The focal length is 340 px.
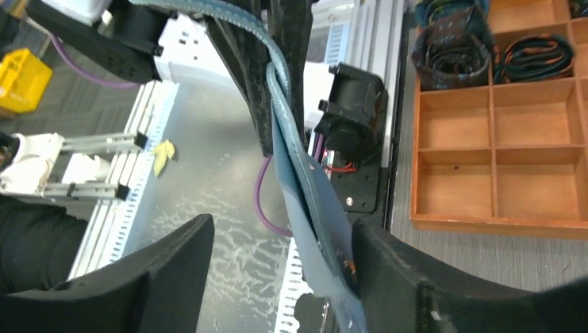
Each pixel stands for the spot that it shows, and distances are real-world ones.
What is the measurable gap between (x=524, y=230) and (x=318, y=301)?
0.828 feet

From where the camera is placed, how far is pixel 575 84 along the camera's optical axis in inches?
15.32

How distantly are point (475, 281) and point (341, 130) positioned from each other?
1.055 feet

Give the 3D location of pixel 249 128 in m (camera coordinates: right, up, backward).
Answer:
(-0.080, 0.067, -0.618)

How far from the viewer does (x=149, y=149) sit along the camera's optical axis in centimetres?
70.4

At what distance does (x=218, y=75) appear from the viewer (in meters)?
0.372

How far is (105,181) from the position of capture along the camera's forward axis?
722 mm

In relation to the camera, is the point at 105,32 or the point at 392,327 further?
the point at 105,32

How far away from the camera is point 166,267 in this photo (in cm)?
9.0

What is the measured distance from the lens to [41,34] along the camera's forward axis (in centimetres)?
310.1

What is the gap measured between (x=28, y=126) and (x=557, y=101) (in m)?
3.349

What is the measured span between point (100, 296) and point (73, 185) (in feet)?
2.607

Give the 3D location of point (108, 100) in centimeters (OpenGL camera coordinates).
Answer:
(-128.9, 45.8, -236.1)

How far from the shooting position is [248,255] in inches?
20.18

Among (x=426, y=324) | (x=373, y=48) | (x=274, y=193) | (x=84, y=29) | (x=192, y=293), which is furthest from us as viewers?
(x=373, y=48)

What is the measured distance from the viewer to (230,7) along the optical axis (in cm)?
11.0

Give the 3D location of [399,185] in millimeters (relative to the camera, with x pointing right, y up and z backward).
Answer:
(144, -26, -470)

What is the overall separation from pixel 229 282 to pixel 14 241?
2.074 ft

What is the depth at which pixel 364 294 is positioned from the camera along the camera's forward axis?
0.405ft

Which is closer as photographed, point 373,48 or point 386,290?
point 386,290

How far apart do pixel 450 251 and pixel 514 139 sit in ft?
0.531

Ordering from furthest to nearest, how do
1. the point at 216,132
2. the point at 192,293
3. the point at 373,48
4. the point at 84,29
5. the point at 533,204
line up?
the point at 216,132 > the point at 373,48 > the point at 533,204 > the point at 84,29 > the point at 192,293

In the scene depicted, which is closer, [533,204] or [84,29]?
[84,29]
